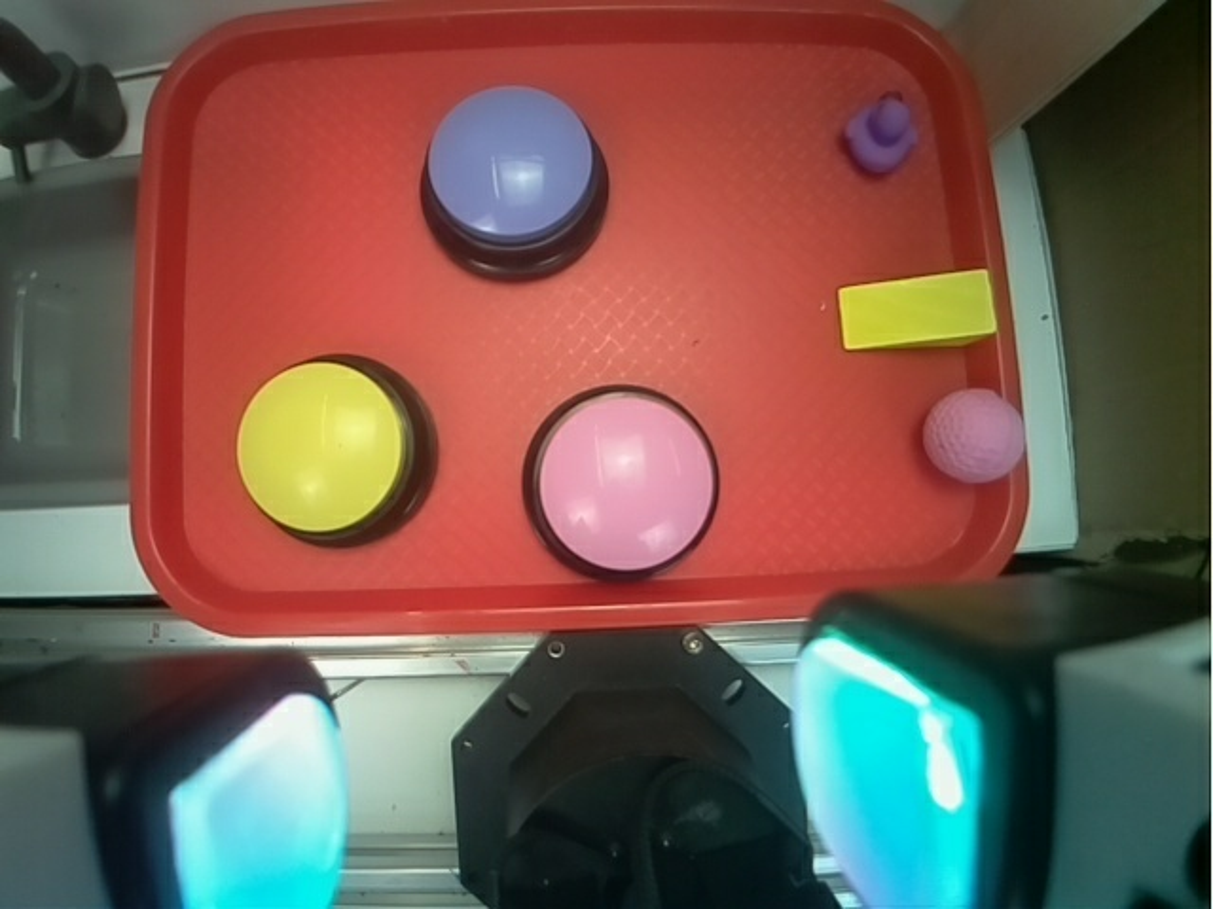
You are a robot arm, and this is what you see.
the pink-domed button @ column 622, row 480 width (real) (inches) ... 3.3
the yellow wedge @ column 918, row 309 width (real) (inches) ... 1.3
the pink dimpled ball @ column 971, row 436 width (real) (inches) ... 1.6
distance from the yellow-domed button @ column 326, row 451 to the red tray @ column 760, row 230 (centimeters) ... 22.8
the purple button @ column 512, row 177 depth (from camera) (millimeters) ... 270
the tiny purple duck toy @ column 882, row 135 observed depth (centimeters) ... 28.8
